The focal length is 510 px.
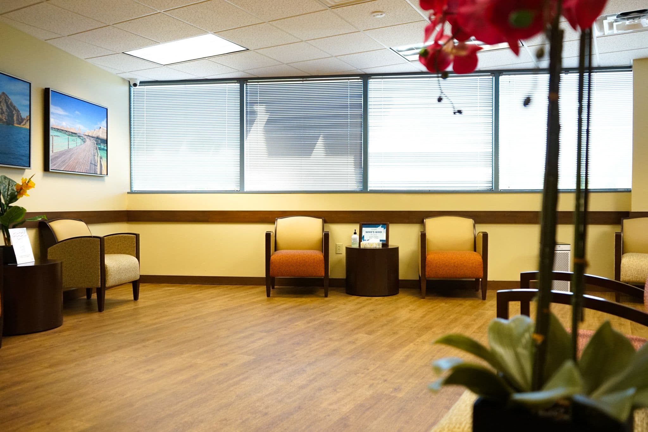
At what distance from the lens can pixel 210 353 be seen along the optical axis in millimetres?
3529

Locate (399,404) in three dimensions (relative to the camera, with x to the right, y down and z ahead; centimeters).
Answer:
(39, 97, 262)

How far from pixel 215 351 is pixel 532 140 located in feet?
15.4

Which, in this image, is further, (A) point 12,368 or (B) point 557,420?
(A) point 12,368

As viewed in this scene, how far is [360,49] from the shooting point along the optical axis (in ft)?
18.3

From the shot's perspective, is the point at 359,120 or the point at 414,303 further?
the point at 359,120

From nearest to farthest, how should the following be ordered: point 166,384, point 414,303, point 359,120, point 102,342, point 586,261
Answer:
point 586,261, point 166,384, point 102,342, point 414,303, point 359,120

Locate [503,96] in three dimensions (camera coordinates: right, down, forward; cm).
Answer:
(224, -148, 634)

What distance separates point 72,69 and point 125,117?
1.17 meters

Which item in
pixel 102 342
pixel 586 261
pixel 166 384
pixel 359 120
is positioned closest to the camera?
pixel 586 261

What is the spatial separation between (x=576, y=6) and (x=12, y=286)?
14.9 ft

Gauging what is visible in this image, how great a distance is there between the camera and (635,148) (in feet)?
19.2

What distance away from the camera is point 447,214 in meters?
6.32

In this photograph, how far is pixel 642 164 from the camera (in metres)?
5.81

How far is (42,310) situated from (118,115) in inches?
128

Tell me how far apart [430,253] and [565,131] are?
2.23m

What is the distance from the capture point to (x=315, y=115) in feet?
21.8

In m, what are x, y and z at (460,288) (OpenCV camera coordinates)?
(1.68, 0.89, 6.29)

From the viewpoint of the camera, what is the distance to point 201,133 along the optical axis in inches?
269

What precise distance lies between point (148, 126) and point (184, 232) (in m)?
1.55

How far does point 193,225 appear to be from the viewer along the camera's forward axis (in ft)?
22.1

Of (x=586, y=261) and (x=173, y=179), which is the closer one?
(x=586, y=261)

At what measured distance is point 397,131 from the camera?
6535mm
